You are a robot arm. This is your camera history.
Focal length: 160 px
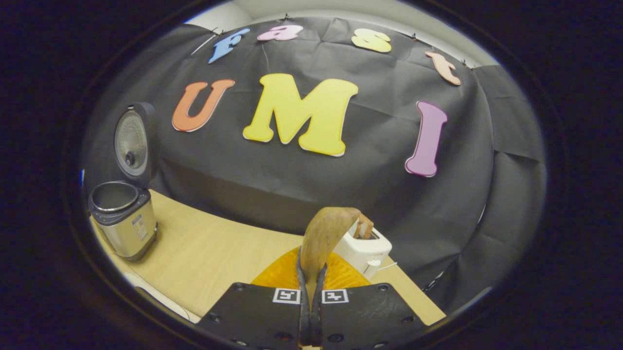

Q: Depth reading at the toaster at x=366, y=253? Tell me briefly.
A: 297 mm, roughly.
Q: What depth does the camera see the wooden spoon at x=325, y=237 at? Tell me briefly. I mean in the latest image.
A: Close to 103 mm.
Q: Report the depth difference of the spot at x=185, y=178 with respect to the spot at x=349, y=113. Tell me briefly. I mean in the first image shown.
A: By about 81 mm.
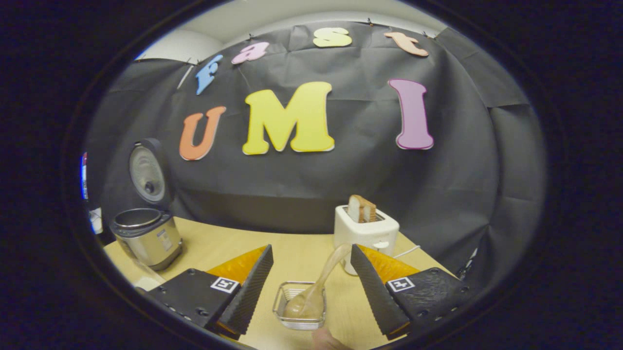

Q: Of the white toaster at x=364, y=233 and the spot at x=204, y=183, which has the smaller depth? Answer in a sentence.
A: The closer one is the white toaster at x=364, y=233.
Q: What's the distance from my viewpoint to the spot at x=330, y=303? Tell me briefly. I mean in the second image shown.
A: Roughly 239 mm from the viewpoint.
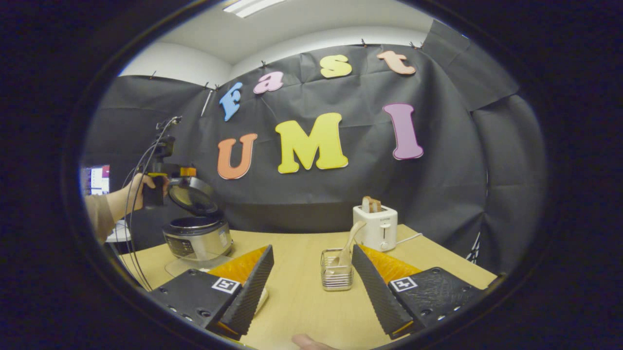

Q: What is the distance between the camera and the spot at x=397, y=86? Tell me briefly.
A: 582 mm, roughly.
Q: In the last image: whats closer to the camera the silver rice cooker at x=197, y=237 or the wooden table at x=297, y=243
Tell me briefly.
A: The silver rice cooker, it seems.
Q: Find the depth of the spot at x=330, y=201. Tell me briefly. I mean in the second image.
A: 550 mm or so.
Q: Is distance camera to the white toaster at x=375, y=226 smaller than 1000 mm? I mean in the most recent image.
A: Yes.
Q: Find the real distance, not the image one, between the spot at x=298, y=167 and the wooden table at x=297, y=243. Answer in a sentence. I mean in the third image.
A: I get 405 mm.
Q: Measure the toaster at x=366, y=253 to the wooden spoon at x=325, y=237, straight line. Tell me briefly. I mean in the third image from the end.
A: About 252 mm, straight-line.
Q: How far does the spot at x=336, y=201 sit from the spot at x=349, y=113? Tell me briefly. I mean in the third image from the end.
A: About 335 mm.
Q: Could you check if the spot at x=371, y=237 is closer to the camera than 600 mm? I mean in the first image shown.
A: Yes.
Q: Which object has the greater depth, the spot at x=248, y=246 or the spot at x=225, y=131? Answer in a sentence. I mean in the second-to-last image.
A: I'd go with the spot at x=225, y=131.
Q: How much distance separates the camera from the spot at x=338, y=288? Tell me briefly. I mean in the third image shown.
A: Looks like 295 mm.
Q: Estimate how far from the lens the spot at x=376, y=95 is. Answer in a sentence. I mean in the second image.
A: That's 446 mm.
